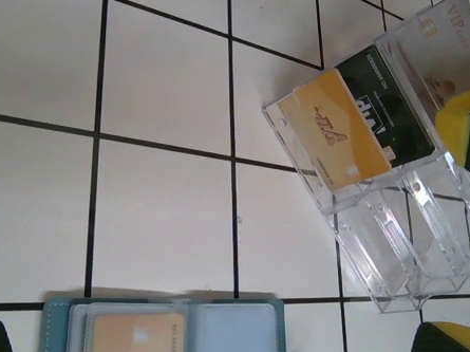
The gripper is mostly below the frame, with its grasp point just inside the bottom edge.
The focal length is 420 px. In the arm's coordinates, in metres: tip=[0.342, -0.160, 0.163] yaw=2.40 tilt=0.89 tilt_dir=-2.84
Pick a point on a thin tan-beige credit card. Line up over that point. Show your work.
Thin tan-beige credit card: at (137, 349)
Where the gripper would land: (58, 321)
Offset right in the picture ≈ 0.043 m
Offset up in the picture ≈ -0.015 m
Picture right, in the arm's axes = (cos(yaw), sin(yaw)) = (cos(2.40), sin(2.40)) = (-0.737, 0.675)
Picture up, in the arm's axes = (-sin(yaw), cos(yaw)) = (-0.675, -0.737)
Move = offset right × picture right + offset up × picture up = 0.043 × (-0.737, 0.675) + (-0.015) × (-0.675, -0.737) = (-0.022, 0.040) m
Target = tip + move = (0.342, -0.160) + (-0.022, 0.040) = (0.320, -0.120) m
Distance to move = √((-0.022)² + 0.040²) = 0.046 m
Lined up already (within 0.02 m)? 0.046 ≥ 0.02, so no
